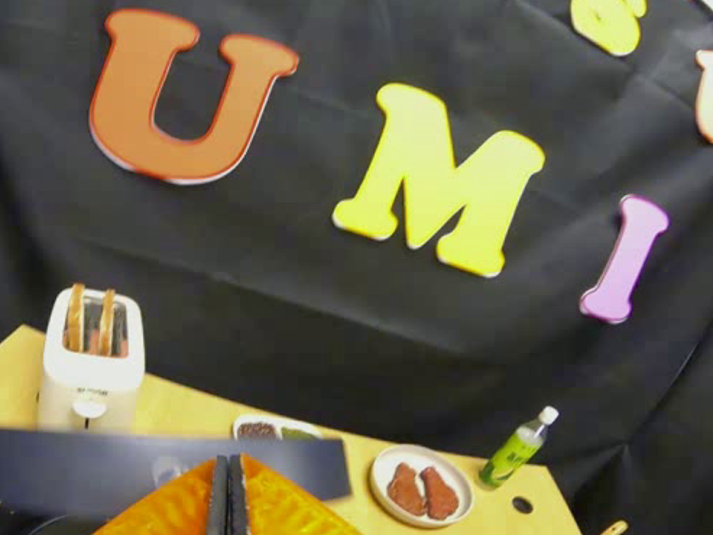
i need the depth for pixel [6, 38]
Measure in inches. around 19.1 in
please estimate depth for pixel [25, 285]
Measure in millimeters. around 663 mm
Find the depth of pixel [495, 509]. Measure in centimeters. around 67.9 cm
